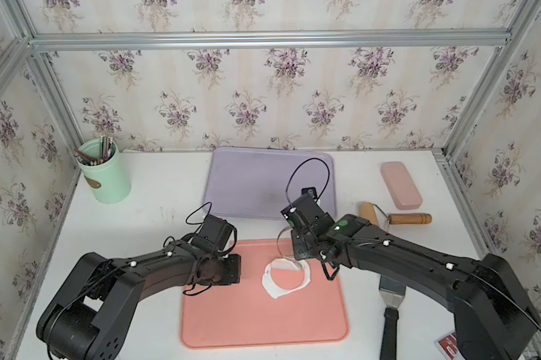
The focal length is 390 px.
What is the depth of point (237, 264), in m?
0.859
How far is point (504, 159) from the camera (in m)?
1.042
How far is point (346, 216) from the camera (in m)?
0.670
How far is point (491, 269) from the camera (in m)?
0.478
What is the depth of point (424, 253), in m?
0.538
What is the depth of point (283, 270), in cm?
91.7
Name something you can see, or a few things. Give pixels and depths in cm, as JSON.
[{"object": "wooden dough roller", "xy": [394, 217], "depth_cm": 103.9}, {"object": "pink rectangular case", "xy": [404, 192], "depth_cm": 110.8}]
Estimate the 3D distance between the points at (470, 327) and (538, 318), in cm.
10.1
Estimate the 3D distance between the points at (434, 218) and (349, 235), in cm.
55.6
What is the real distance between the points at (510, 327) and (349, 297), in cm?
45.7
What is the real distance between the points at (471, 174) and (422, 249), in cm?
77.2
